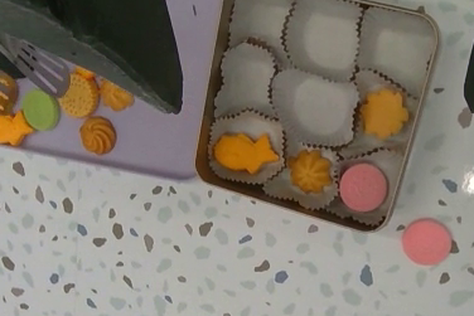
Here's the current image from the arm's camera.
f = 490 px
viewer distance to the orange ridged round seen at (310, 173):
46.0 cm
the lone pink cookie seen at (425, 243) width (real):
4.6 cm
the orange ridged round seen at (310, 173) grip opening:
3.7 cm
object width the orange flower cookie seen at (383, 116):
4.0 cm
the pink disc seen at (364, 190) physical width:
4.3 cm
